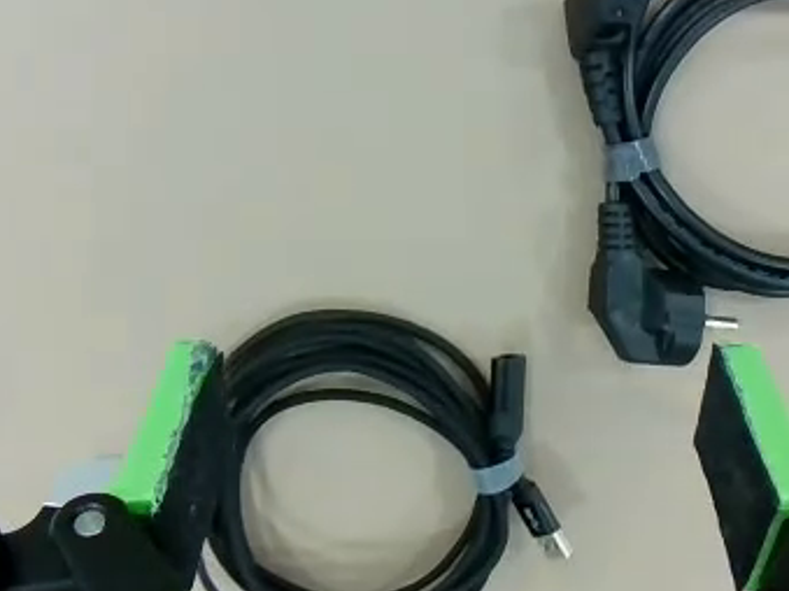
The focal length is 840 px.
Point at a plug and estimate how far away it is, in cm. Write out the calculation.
Location: (645, 308)
Edge pixels: (596, 251), (693, 357)
Apparent size = √((693 - 596)² + (357 - 251)²) = 144 px
Real size ≈ 5.4 cm
Distance from the camera = focal length × real size / apparent size = 840 × 5.4 / 144 = 31.5 cm
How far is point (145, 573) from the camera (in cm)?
8.6
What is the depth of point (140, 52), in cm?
30.6
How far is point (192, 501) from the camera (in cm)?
11.5
